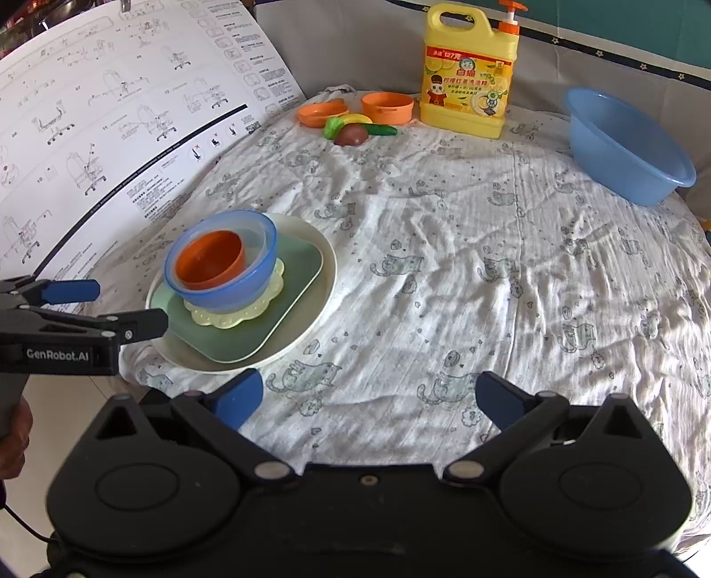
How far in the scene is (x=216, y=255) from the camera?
273mm

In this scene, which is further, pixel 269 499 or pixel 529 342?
pixel 529 342

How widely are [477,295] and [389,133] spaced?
32.6 cm

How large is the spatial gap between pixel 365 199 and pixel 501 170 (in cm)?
21.3

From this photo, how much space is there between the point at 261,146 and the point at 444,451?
0.498 meters

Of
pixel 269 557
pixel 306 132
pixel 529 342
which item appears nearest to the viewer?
pixel 269 557

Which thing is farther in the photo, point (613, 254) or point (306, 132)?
point (306, 132)

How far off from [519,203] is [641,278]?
0.605 ft

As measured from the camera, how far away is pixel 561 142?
1.599ft

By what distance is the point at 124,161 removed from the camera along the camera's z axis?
37.5cm

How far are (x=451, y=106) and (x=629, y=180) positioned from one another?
1.023 ft

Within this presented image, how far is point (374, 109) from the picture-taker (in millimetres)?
488

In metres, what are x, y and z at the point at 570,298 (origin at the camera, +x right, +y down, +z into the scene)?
(0.198, 0.005, 0.280)

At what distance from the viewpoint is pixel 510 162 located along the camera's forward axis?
43.1 centimetres

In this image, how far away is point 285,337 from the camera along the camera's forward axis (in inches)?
9.38

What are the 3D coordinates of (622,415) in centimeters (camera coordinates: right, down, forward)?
(7.0, 3.3, 6.6)

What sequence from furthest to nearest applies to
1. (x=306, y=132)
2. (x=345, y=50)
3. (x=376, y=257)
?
1. (x=345, y=50)
2. (x=306, y=132)
3. (x=376, y=257)

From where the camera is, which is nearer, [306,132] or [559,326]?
[559,326]

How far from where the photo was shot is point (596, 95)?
431 millimetres

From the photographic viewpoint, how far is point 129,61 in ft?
1.195

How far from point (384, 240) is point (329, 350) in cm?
13.2

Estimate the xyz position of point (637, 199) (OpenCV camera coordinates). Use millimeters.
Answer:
(427, -149, 377)

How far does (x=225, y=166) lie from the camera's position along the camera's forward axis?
17.67 inches
